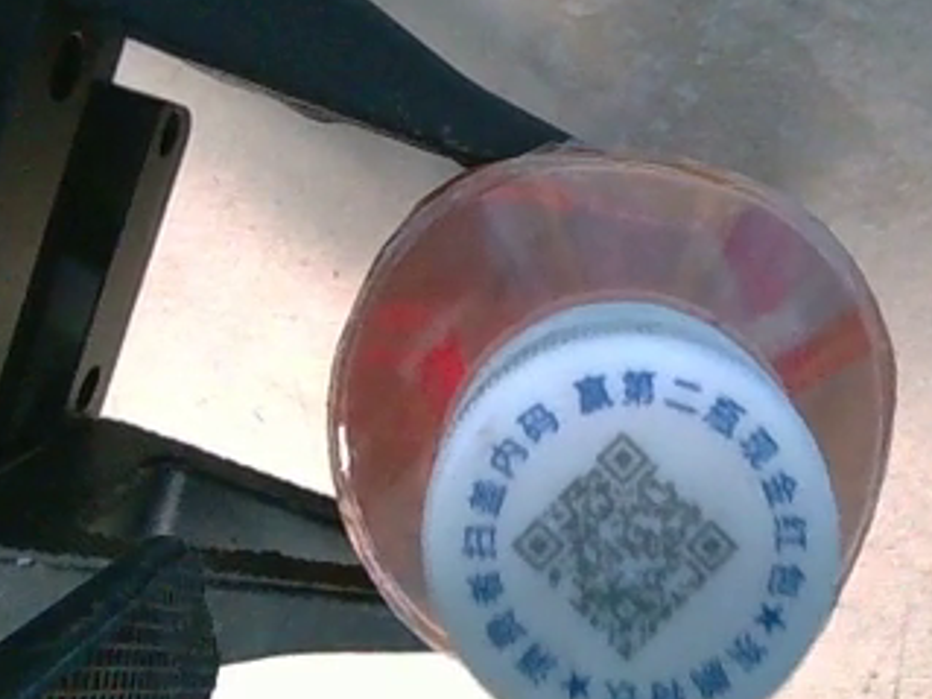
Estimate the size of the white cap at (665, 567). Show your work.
True size ~ 3.0 cm
Edge pixels: (476, 378), (781, 684)
Size in pixels = sqrt((781 - 476)**2 + (684 - 378)**2) = 432 px
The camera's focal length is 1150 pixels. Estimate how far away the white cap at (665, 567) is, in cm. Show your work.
Distance = focal length * true size / size in pixels = 1150 * 3.0 / 432 = 8.0 cm
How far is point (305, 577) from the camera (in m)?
0.135
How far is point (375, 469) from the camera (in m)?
0.124
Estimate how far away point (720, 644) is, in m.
0.079
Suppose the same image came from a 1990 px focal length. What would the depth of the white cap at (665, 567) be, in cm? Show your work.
Distance = focal length * true size / size in pixels = 1990 * 3.0 / 432 = 13.8 cm
